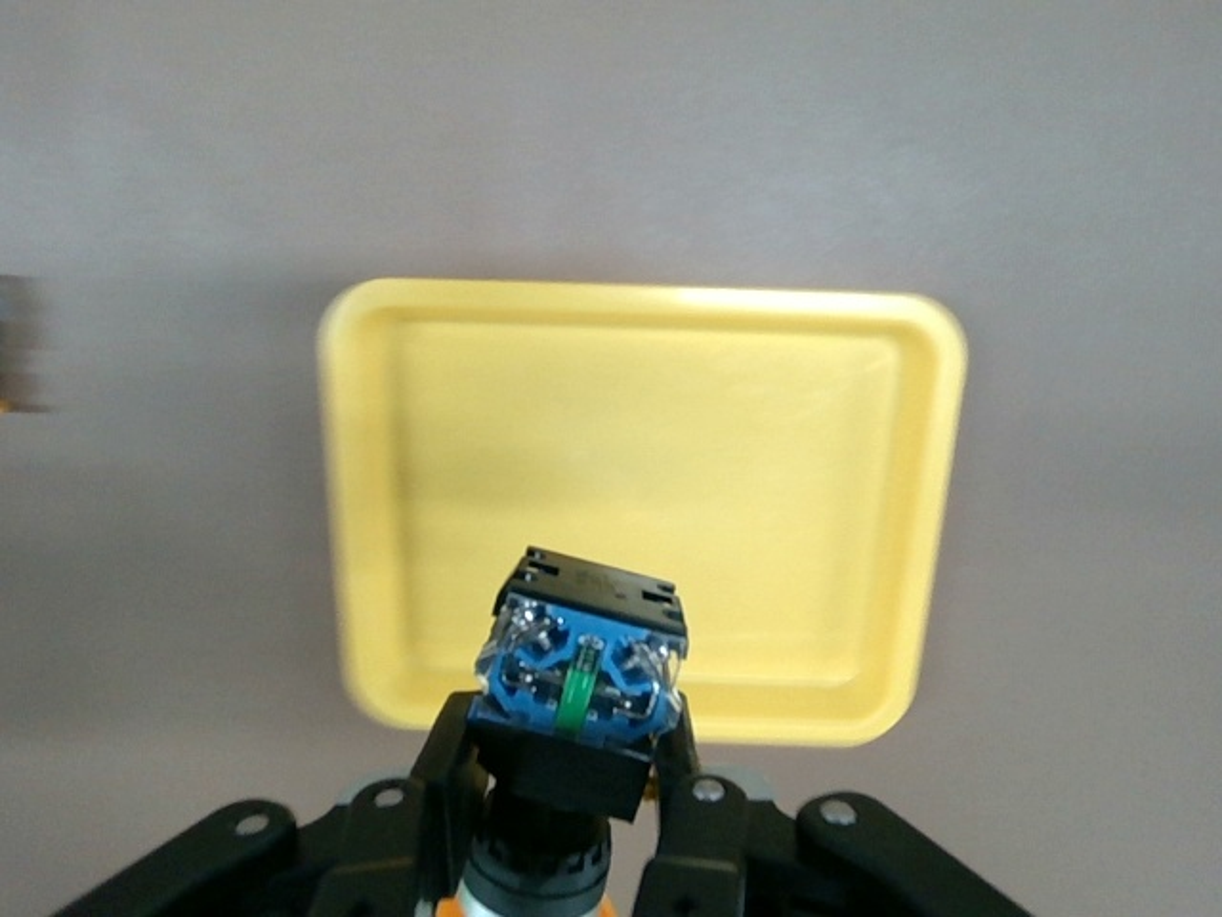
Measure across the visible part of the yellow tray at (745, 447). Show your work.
Physical size ~ 33.4 cm
Edges: (331, 501), (939, 522)
Size in the image = sqrt((939 - 331)**2 + (522 - 501)**2) = 608 px
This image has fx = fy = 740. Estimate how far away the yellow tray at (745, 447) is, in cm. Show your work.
Depth = focal length * physical size / size in the image = 740 * 33.4 / 608 = 40.7 cm
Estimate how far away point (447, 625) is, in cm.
45.7
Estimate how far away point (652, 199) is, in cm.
38.6
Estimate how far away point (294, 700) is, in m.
0.47
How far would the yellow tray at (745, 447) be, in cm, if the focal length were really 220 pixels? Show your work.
Depth = focal length * physical size / size in the image = 220 * 33.4 / 608 = 12.1 cm
